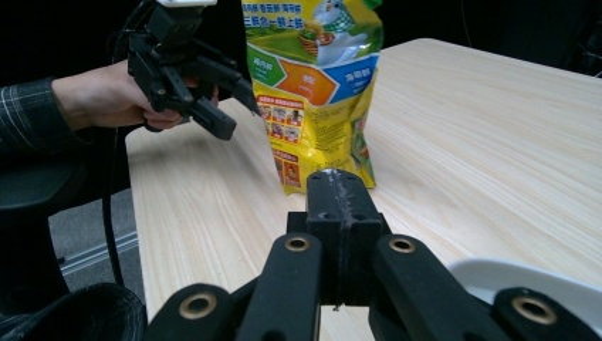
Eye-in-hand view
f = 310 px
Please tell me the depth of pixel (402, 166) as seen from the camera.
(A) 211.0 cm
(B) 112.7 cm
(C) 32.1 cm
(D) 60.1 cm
C
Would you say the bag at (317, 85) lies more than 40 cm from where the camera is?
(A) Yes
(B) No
B
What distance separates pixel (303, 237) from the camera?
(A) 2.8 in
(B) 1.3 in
A
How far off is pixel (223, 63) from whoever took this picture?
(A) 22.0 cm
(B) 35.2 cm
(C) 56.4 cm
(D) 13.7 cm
B
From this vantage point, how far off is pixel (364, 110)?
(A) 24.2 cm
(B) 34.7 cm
A
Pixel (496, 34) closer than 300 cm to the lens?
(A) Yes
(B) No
A
